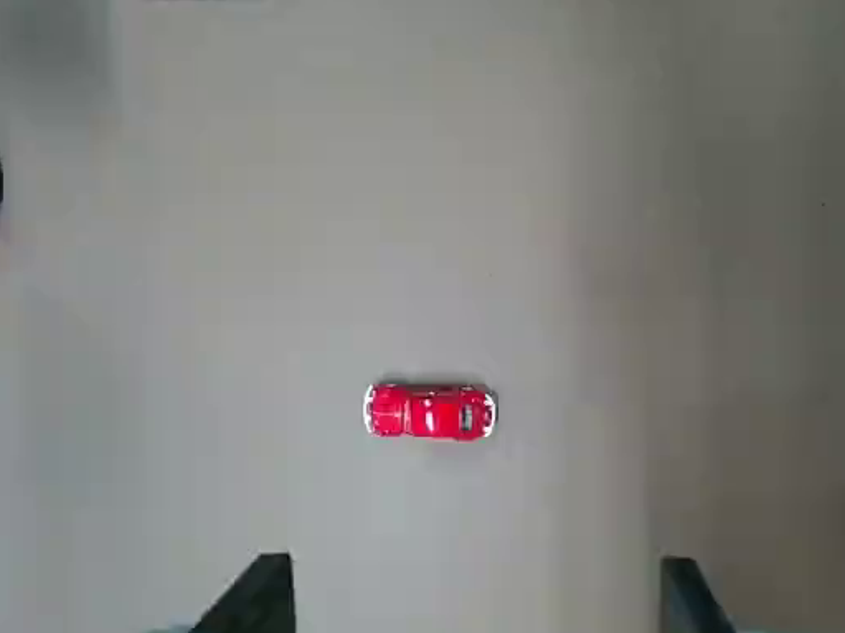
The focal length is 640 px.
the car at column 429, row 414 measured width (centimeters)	5.2
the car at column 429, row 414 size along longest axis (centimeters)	11.9
